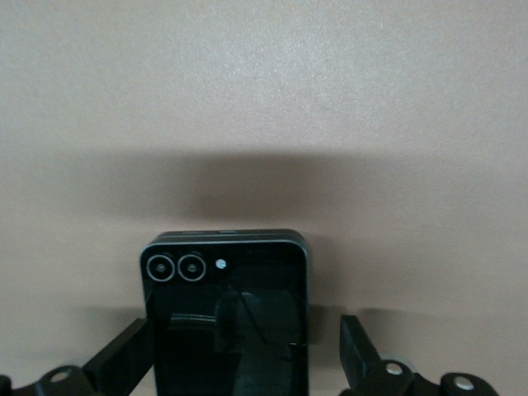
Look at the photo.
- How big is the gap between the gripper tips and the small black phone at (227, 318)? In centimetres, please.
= 3.0
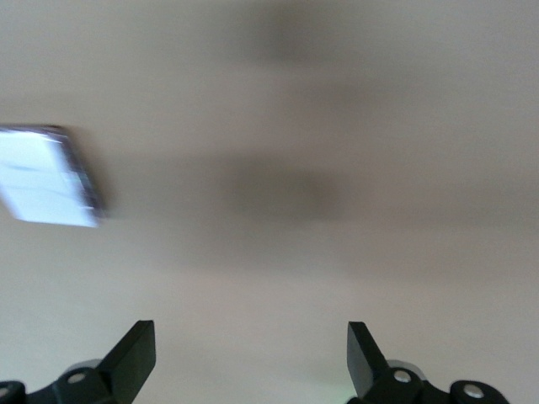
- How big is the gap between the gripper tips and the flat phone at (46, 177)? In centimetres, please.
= 20.4
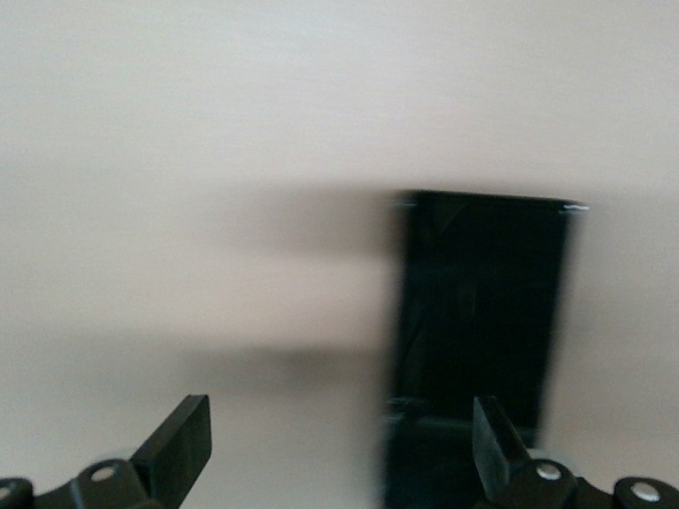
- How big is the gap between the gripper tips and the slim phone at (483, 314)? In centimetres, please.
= 6.8
